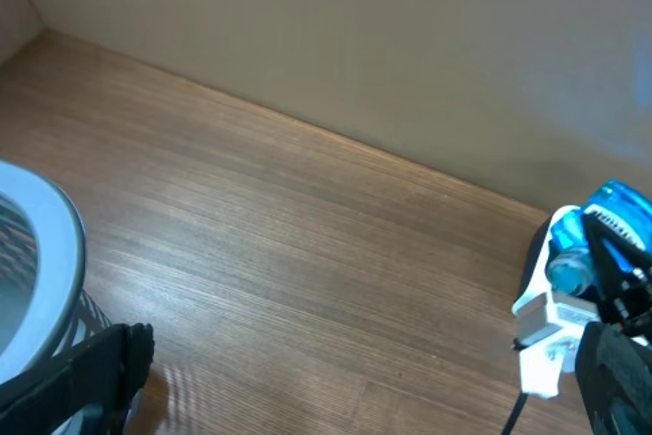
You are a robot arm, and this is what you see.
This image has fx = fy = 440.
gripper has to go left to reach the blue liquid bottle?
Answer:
no
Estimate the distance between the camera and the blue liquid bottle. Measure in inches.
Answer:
15.6 inches
